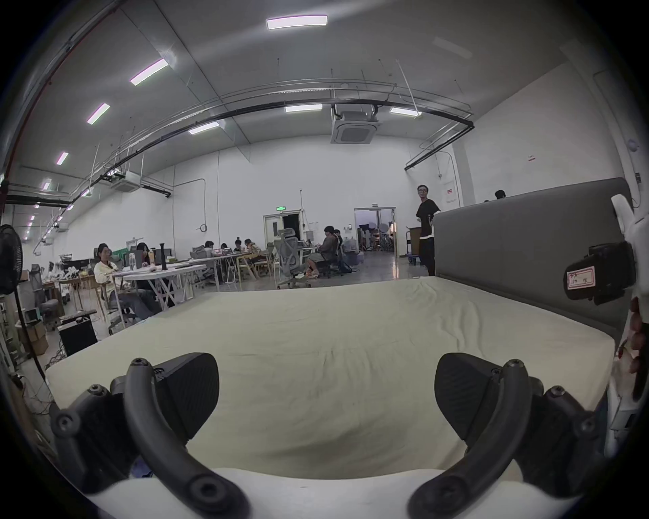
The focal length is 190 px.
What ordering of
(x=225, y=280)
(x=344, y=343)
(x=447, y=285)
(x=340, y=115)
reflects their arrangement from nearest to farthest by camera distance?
(x=344, y=343) < (x=447, y=285) < (x=340, y=115) < (x=225, y=280)

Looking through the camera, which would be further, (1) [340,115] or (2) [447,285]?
(1) [340,115]

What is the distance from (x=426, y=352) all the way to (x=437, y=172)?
30.353ft

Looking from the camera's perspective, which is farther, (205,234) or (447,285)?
(205,234)

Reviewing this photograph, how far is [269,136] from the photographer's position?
643.3 cm

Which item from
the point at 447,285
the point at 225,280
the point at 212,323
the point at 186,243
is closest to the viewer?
the point at 212,323

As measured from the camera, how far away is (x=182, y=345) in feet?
1.809

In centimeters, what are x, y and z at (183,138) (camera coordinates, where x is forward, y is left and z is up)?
(486.7, 523.3, 451.6)

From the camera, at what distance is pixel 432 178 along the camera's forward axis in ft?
23.447

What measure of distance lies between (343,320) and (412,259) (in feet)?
17.899

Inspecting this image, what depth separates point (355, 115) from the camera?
128.88 inches

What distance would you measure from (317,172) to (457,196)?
5699 millimetres

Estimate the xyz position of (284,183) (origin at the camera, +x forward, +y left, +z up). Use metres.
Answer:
(6.896, 1.544, 2.919)

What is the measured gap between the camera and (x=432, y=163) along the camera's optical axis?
707.3 centimetres

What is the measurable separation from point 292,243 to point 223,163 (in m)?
6.097

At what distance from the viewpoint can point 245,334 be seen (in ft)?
2.234

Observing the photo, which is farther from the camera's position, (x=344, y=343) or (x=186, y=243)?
(x=186, y=243)

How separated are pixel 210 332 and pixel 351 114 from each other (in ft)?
14.350

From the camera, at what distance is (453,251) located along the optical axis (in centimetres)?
116.0

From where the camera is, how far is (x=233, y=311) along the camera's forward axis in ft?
3.167

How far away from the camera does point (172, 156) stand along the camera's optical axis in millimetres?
5746

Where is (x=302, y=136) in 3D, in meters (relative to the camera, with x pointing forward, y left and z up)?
(6.752, 0.898, 5.035)

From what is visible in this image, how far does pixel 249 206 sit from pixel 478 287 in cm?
742.2
